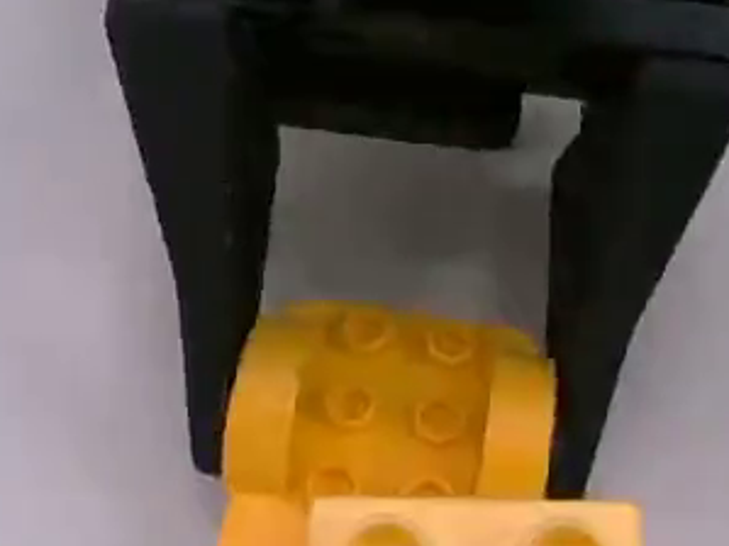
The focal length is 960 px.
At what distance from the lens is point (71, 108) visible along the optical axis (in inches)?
9.94

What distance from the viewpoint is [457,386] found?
0.17 metres

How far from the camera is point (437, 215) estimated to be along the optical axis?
225 mm

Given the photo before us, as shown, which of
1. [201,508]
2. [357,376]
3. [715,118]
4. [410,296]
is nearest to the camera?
[715,118]

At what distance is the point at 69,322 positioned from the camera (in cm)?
21.6

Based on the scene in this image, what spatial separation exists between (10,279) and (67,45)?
74 millimetres

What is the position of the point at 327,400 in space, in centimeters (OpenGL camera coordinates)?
(-0.6, -2.3, -16.8)

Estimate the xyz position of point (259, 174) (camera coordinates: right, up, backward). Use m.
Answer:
(-0.018, 0.017, -0.177)

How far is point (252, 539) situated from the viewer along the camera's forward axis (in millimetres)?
156

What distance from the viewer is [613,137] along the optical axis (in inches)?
6.00

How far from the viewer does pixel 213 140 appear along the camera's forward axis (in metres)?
0.15

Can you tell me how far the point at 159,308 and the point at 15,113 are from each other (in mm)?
73

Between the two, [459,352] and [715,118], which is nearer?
[715,118]

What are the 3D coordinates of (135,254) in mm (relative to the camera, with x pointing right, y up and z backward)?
(-52, 4, -225)

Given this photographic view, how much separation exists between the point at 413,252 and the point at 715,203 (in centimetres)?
7.3

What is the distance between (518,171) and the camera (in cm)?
23.1

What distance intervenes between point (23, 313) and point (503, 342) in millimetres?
111

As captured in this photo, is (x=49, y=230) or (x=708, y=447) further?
(x=49, y=230)

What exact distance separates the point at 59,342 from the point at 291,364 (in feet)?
0.24

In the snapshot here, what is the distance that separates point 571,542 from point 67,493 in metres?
0.13

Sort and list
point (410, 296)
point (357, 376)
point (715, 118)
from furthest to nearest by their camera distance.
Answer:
point (410, 296)
point (357, 376)
point (715, 118)

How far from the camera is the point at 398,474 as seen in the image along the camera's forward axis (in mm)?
164

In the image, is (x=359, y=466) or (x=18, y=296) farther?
(x=18, y=296)
